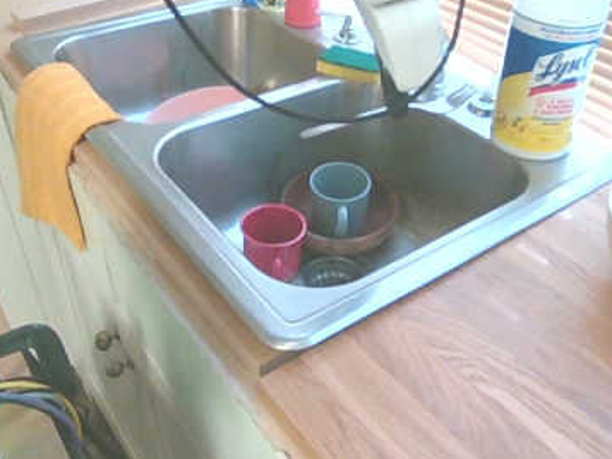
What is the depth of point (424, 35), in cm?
53.7
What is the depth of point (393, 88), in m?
0.67
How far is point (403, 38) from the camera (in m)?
0.54
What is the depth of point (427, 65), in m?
0.55
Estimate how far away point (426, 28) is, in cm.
53.4
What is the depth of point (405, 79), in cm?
55.8
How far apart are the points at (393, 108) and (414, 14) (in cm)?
17.1
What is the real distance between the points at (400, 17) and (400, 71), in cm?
4.4
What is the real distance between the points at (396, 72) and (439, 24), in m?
0.05
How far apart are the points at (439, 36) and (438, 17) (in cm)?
1.5
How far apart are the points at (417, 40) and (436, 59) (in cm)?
2.5
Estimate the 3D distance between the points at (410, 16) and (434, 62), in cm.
4.6
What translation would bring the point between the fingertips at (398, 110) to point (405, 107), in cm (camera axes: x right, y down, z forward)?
0.5, -0.2, -1.3
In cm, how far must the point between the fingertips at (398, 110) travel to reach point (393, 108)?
1.7
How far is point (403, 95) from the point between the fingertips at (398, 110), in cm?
3.0
